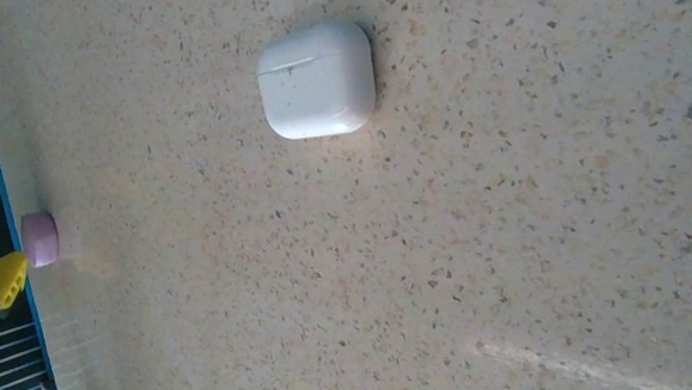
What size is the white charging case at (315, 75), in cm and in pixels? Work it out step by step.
True span ~ 4.3 cm
Endpoints: (309, 28), (324, 136)
Apparent span = sqrt((324 - 309)**2 + (136 - 28)**2) = 109 px
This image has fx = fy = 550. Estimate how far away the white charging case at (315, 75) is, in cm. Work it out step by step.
Distance = focal length * true span / apparent span = 550 * 4.3 / 109 = 21.7 cm
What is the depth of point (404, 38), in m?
0.209
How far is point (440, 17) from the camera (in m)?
0.196
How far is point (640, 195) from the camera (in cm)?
16.3
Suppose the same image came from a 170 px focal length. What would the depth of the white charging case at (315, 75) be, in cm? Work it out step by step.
Distance = focal length * true span / apparent span = 170 * 4.3 / 109 = 6.7 cm
